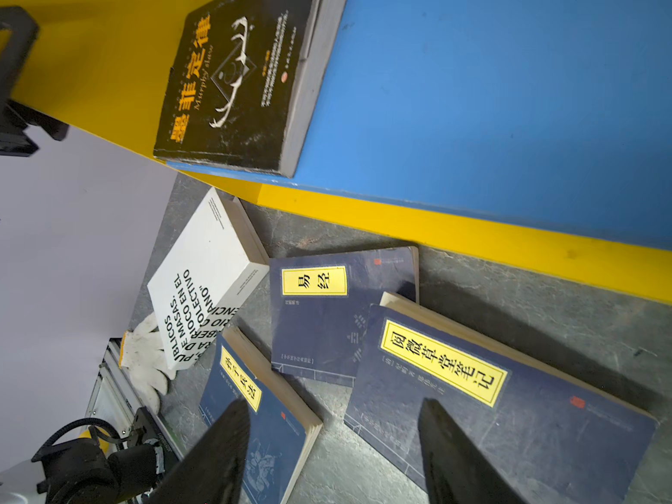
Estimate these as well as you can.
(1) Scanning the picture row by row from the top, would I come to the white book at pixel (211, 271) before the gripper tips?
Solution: yes
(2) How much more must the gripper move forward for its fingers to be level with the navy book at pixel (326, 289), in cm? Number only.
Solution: 21.6
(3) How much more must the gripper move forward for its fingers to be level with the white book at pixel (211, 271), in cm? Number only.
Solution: 29.7
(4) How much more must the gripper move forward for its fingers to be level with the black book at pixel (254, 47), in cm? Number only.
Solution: 19.6
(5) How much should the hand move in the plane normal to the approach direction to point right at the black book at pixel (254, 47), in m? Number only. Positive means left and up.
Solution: (0.055, 0.116)
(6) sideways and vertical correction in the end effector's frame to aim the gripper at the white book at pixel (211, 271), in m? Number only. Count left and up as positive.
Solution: (0.168, -0.123)
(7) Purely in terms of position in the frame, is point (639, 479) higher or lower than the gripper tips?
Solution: lower
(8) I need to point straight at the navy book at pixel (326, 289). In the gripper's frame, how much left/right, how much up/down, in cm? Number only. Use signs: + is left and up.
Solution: (0.4, -9.8)
